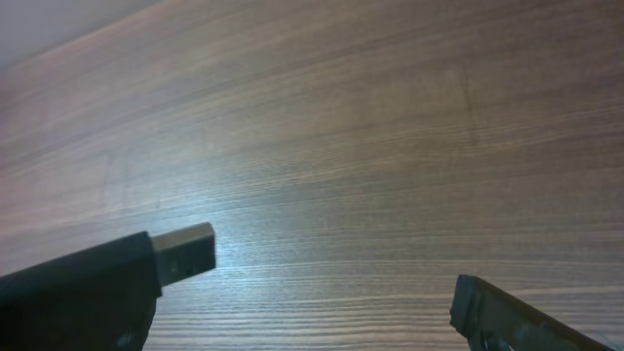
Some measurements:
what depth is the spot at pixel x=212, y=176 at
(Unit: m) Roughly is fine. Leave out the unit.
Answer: 0.39
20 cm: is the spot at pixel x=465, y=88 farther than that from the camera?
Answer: yep
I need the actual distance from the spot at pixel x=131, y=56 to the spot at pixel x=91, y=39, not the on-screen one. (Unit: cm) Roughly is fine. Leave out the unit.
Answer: 14
